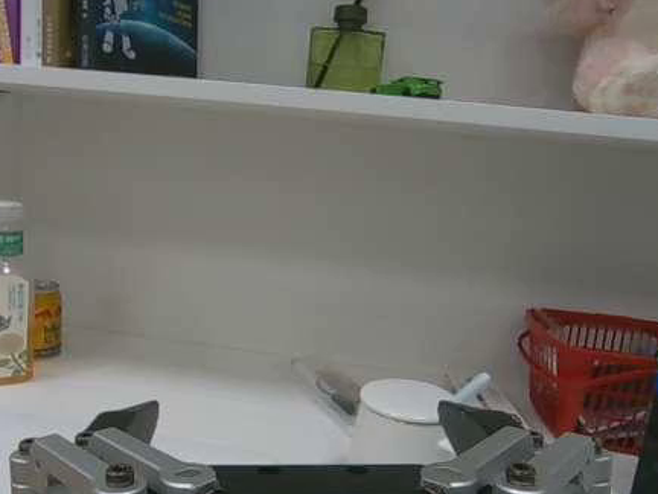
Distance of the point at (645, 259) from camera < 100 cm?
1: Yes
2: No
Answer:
1
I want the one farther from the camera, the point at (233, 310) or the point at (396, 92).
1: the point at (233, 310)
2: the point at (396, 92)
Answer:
1
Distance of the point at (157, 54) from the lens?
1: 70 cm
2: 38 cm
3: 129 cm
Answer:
1
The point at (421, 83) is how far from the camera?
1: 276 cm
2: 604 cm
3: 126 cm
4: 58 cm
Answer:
4
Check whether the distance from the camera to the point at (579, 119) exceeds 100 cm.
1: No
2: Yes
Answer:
1
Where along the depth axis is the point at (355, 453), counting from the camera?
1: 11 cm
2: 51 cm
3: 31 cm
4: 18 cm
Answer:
2
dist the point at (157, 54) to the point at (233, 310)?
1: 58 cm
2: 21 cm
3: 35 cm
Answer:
3
